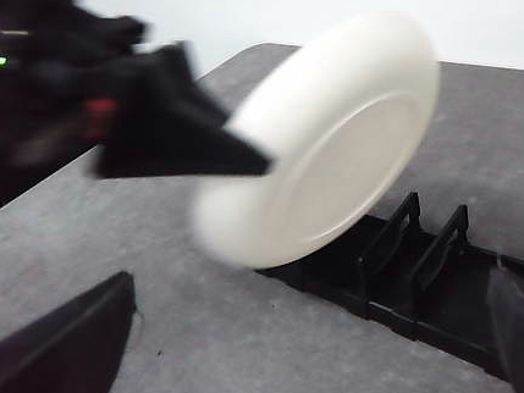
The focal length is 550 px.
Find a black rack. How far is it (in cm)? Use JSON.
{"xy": [430, 276], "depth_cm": 51.3}
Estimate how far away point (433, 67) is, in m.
0.389
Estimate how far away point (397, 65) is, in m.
0.347
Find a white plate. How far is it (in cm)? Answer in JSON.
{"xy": [341, 114], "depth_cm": 33.3}
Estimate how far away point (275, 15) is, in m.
1.102
